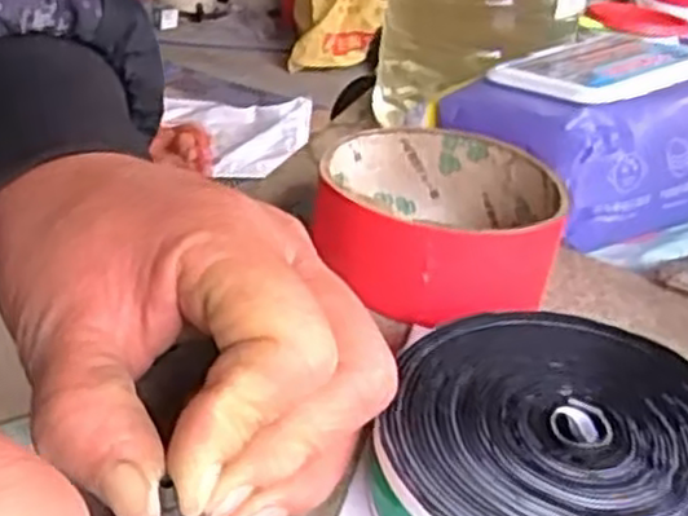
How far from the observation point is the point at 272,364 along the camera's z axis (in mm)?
204

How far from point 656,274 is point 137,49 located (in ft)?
0.678

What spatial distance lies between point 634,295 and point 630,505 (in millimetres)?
139

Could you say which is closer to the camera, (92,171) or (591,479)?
(591,479)

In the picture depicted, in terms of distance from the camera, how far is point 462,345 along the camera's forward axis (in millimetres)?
262

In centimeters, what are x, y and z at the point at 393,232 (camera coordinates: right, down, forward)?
(1.5, -0.8, 30.0)

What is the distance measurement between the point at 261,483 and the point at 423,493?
1.50 inches

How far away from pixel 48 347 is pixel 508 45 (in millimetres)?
314

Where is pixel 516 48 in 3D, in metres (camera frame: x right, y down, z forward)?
(0.081, -0.100, 0.464)

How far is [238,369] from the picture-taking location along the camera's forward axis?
0.206m

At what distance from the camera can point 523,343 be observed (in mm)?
265

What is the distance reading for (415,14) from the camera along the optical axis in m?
0.469

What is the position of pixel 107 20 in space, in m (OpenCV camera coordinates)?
(-0.081, -0.082, 0.309)

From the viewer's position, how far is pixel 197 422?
20.3cm

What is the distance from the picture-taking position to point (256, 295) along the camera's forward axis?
8.20 inches

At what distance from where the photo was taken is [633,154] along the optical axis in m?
0.369

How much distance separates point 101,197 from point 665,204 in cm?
24.3

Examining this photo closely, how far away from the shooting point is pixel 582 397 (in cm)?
24.7

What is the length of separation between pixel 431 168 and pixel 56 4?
153 mm
